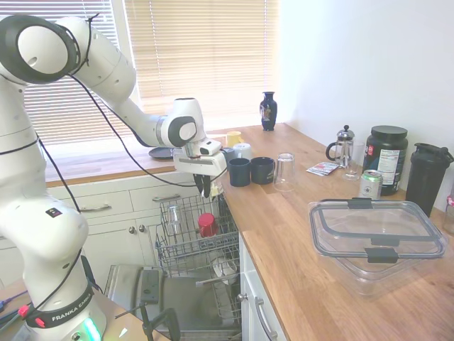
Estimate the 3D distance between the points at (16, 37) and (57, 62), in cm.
5.8
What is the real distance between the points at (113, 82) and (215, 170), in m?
0.412
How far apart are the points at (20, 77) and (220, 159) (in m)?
0.549
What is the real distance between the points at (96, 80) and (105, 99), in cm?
7.4
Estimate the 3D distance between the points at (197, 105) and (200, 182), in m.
0.268
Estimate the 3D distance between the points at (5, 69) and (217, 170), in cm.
57.5
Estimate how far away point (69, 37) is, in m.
0.479
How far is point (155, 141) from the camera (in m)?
0.808
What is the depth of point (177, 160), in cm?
96.9
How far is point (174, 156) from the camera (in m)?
0.966
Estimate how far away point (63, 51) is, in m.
0.460
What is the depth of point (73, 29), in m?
0.523
